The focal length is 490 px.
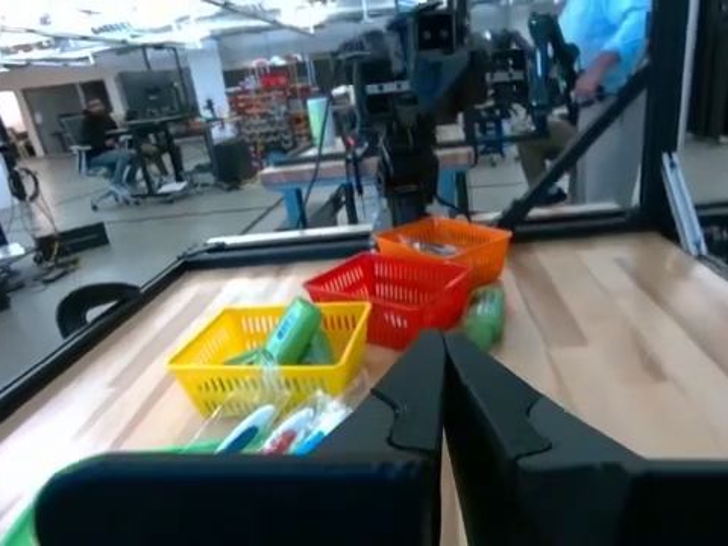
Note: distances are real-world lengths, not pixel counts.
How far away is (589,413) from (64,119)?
4.97 meters

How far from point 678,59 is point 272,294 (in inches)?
25.08

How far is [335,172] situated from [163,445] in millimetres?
1580

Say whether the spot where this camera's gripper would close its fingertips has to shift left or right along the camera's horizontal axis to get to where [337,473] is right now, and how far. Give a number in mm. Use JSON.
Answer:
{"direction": "left", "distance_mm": 20}

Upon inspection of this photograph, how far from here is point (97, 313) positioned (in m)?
0.66

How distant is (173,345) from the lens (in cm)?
58.0

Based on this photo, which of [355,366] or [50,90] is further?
[50,90]

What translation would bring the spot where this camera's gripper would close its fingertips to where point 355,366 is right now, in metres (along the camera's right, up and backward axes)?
(-0.024, -0.060, -0.316)

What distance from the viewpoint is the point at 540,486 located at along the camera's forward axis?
1.98 inches

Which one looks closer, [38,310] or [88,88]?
[38,310]

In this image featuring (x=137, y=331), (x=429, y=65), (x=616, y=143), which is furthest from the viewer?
(x=616, y=143)

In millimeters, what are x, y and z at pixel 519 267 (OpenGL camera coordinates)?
(211, 7, -652)

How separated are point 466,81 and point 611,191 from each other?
532mm

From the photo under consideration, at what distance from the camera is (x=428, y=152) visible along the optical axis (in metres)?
0.68

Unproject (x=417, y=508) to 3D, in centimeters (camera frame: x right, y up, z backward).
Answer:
(0.4, -1.7, -3.5)

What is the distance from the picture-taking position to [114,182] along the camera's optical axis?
4.49m

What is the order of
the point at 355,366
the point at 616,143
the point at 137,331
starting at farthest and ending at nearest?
the point at 616,143 > the point at 137,331 > the point at 355,366

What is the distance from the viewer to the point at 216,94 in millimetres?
4258

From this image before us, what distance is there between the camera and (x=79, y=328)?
613 millimetres

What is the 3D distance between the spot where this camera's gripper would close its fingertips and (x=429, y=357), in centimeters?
2.1

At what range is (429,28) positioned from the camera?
1.681ft

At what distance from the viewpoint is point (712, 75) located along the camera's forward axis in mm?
4387

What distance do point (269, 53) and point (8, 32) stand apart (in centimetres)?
200.2

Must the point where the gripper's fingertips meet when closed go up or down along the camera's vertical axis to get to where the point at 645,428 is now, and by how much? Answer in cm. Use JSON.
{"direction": "down", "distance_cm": 9.1}

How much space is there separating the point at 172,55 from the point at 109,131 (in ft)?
2.82

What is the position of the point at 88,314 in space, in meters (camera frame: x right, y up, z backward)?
(-0.358, -0.055, -0.662)

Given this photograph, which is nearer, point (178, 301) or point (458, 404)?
point (458, 404)
